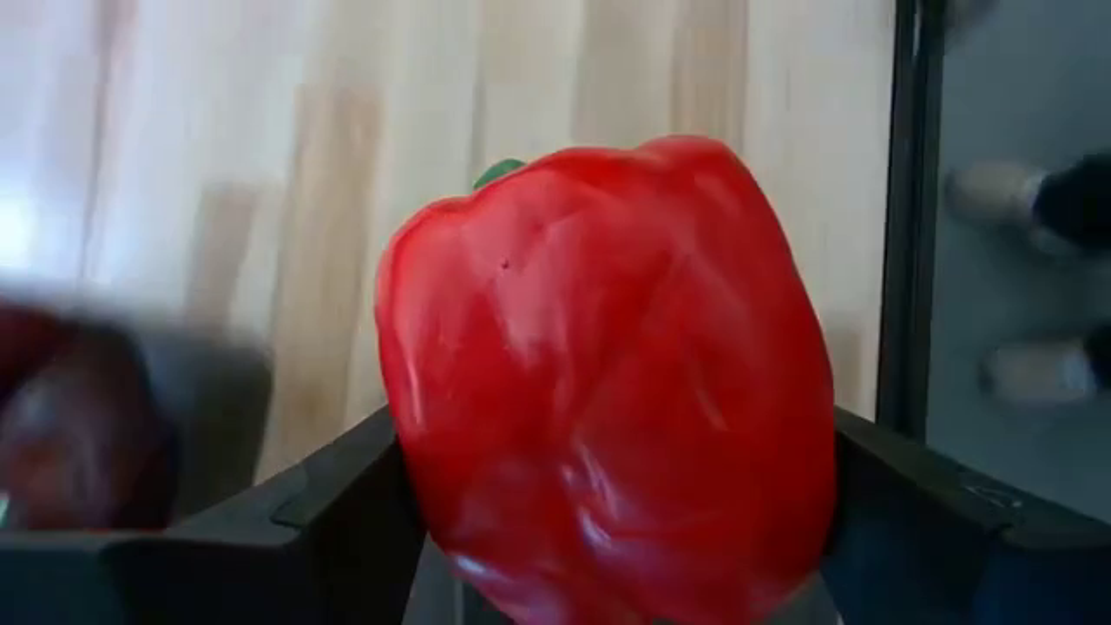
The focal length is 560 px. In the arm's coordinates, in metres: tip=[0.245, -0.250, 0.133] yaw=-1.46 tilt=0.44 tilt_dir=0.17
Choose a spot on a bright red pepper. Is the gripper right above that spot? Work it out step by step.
Bright red pepper: pixel (610, 382)
Going straight down, the gripper lands at: (612, 416)
Offset right in the picture ≈ -0.003 m
Offset up in the picture ≈ 0.008 m
Picture right, in the arm's axes = (cos(yaw), sin(yaw)) = (cos(-1.46), sin(-1.46)) = (0.111, -0.994)
Picture up, in the arm's axes = (-sin(yaw), cos(yaw)) = (0.994, 0.111)
Move = offset right × picture right + offset up × picture up = -0.003 × (0.111, -0.994) + 0.008 × (0.994, 0.111) = (0.008, 0.004) m
New position = tip + move = (0.245, -0.250) + (0.008, 0.004) = (0.253, -0.246) m
Distance to move = √(0.008² + 0.004²) = 0.009 m
Lined up (within 0.02 m)? 0.009 < 0.02, so yes
